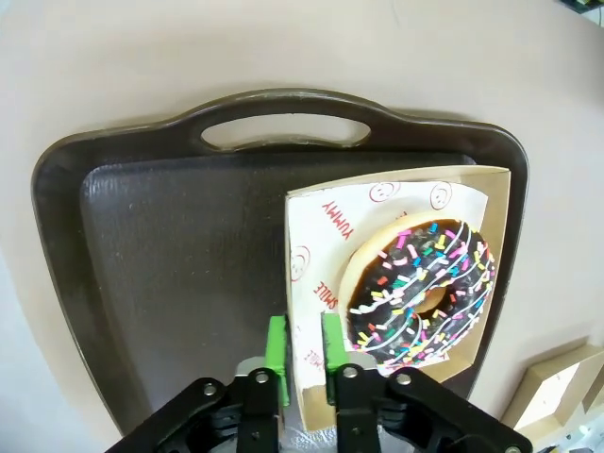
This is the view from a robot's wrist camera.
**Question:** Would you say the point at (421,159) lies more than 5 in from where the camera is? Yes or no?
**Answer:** Yes

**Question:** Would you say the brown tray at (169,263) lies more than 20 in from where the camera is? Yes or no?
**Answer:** No

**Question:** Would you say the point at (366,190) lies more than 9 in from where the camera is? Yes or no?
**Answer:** No

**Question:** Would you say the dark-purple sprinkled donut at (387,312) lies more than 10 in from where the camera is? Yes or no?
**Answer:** No

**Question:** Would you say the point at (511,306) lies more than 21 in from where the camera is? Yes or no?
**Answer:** No

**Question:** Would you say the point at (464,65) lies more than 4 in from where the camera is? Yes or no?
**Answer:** Yes

